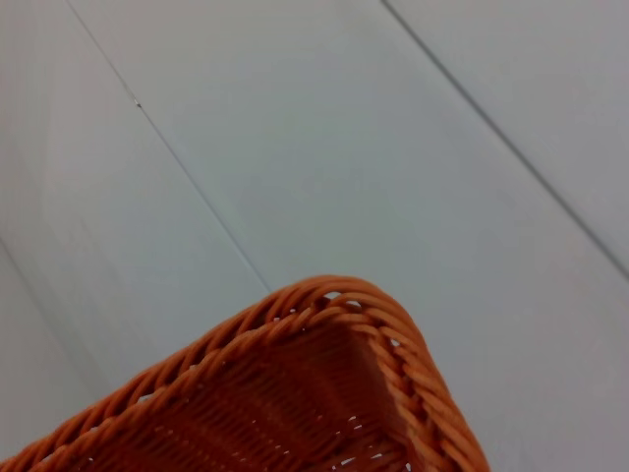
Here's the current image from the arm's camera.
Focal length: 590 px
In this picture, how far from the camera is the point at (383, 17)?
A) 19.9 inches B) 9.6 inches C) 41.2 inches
A) 19.9 inches

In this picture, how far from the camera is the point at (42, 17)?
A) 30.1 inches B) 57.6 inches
A) 30.1 inches

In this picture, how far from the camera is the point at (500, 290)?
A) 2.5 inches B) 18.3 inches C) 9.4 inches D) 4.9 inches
B) 18.3 inches

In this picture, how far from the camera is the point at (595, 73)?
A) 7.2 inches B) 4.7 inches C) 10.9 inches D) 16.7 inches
D) 16.7 inches

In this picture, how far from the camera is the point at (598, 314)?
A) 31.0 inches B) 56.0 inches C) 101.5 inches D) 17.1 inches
D) 17.1 inches

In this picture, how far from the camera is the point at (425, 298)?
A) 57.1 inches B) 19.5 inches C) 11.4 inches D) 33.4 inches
B) 19.5 inches

